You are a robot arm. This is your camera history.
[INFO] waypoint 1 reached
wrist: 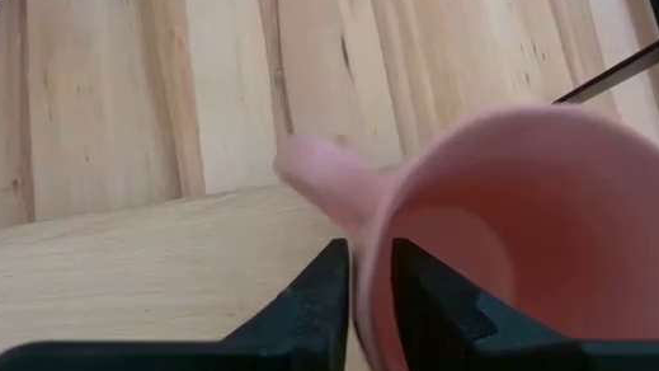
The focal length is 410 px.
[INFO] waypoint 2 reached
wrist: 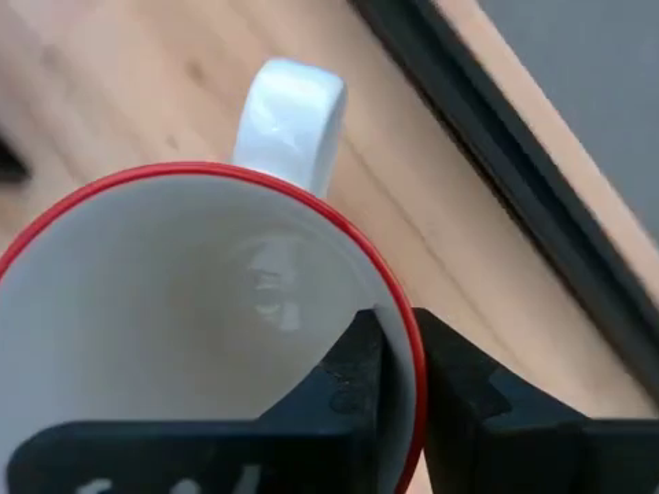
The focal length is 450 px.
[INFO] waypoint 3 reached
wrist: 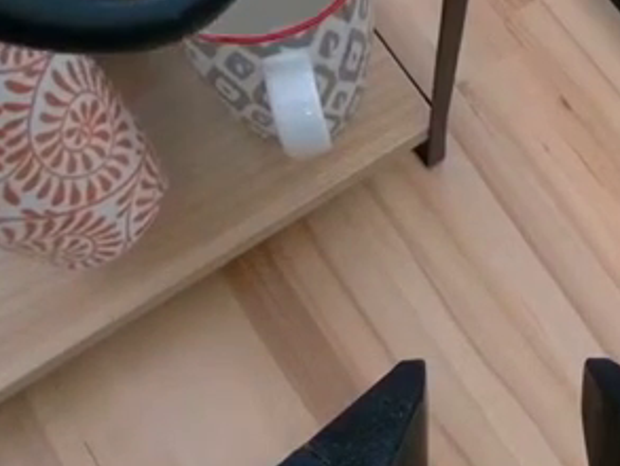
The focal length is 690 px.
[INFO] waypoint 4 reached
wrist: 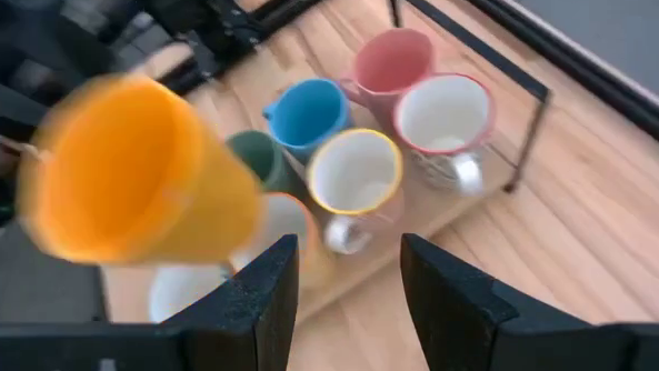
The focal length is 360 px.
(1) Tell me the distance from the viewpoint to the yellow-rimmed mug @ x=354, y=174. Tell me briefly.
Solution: The yellow-rimmed mug @ x=354, y=174 sits 36.6 cm from the camera.
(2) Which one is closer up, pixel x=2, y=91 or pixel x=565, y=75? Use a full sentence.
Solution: Checking pixel x=2, y=91 against pixel x=565, y=75, the one with less depth is pixel x=2, y=91.
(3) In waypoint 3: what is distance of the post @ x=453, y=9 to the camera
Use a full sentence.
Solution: The z-distance from the camera to the post @ x=453, y=9 is 24.7 cm.
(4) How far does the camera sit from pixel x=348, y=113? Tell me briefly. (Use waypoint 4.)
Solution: The distance between the lens and pixel x=348, y=113 is 38.2 cm.
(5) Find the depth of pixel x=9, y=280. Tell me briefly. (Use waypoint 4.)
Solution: Along the camera's viewing axis, pixel x=9, y=280 is 161.4 cm out.
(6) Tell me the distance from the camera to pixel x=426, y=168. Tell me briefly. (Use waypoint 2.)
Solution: The camera sees pixel x=426, y=168 at a depth of 18.2 cm.
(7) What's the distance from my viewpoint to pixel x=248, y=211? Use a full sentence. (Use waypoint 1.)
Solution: Seen from the camera, pixel x=248, y=211 lies at a depth of 18.7 cm.
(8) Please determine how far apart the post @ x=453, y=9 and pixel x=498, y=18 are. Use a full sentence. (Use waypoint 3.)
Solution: Measured in 3D, the distance from the post @ x=453, y=9 to pixel x=498, y=18 is 17.4 cm.
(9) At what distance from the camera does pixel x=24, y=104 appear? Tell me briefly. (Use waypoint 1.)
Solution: The z-distance from the camera to pixel x=24, y=104 is 23.8 cm.
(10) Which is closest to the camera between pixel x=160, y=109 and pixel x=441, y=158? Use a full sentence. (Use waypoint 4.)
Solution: Of pixel x=160, y=109 and pixel x=441, y=158, nearest the camera position is pixel x=160, y=109.
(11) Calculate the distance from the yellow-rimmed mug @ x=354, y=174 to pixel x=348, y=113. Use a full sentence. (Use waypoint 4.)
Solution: The distance separating the yellow-rimmed mug @ x=354, y=174 and pixel x=348, y=113 is roughly 6.6 cm.
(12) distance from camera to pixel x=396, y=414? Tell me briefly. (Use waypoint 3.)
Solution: The camera is separated from pixel x=396, y=414 by 8.2 cm.
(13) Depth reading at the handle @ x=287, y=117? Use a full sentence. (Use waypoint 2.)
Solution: From where the picture was taken, the handle @ x=287, y=117 is about 10.5 cm away.
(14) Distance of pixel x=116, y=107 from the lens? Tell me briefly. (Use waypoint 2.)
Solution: Pixel x=116, y=107 sits 18.5 cm from the camera.
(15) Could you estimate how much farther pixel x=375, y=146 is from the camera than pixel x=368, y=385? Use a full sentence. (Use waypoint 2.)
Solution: Behind pixel x=368, y=385, at a greater camera distance, sits pixel x=375, y=146, by 11.5 cm.
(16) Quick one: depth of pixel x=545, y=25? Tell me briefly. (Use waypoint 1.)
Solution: The range from the camera to pixel x=545, y=25 is 26.1 cm.
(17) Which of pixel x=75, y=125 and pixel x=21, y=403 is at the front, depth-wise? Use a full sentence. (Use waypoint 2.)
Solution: When pixel x=75, y=125 and pixel x=21, y=403 are compared by distance to the camera, the closer is pixel x=21, y=403.
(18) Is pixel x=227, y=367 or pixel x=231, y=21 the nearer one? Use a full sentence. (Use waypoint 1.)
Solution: Of pixel x=227, y=367 and pixel x=231, y=21, the lower depth value goes to pixel x=227, y=367.
